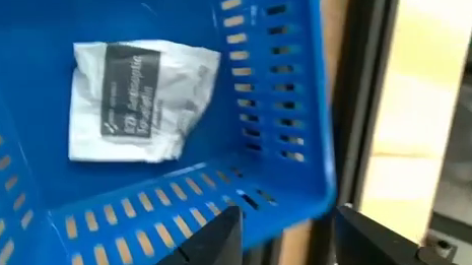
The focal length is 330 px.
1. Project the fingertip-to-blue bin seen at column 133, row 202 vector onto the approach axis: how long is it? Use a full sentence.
For the fingertips to be even with the blue bin seen at column 133, row 202, the arm must advance 27 mm.
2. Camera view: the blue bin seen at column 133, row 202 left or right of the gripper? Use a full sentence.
With respect to the fingers, the blue bin seen at column 133, row 202 is located on the left.
